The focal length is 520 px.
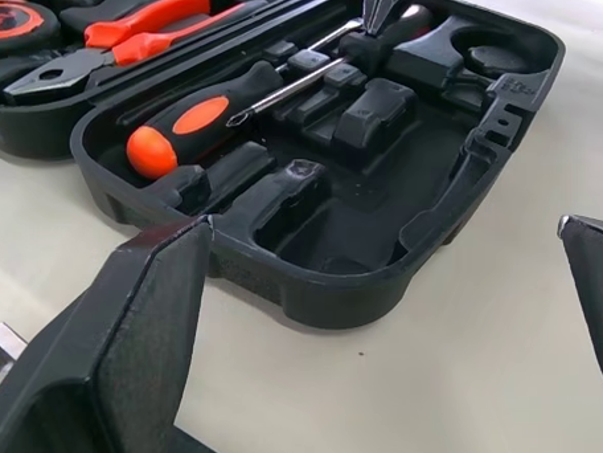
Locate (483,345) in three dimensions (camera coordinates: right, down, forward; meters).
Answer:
(0.057, 0.037, 0.159)

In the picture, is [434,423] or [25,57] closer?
[434,423]

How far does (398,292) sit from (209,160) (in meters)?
0.096

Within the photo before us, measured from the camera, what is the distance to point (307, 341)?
0.525 ft

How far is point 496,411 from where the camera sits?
14.4cm

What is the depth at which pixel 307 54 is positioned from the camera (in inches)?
9.87

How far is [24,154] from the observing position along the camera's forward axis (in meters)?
0.213

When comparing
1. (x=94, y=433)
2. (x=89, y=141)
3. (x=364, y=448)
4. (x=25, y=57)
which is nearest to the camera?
(x=94, y=433)

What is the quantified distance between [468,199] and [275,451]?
101 mm

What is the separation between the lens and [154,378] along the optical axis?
2.94 inches

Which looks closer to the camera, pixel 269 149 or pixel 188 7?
pixel 269 149

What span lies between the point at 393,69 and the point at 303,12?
0.058 metres

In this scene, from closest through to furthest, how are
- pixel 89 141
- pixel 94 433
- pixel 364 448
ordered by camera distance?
pixel 94 433, pixel 364 448, pixel 89 141

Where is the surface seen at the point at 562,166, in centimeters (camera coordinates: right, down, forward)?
(11.9, -2.7, 22.6)

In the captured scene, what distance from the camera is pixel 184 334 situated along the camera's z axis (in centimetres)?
8.7

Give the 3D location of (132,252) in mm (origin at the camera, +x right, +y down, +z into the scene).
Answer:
(-24, 4, 78)

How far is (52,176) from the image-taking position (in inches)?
8.18

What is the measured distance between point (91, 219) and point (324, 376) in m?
0.102

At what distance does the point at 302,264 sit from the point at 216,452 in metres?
0.067

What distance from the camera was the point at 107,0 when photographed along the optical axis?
0.931ft

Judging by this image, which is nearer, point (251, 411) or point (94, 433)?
point (94, 433)

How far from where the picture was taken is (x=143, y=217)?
0.178 meters

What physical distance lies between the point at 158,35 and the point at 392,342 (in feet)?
0.592
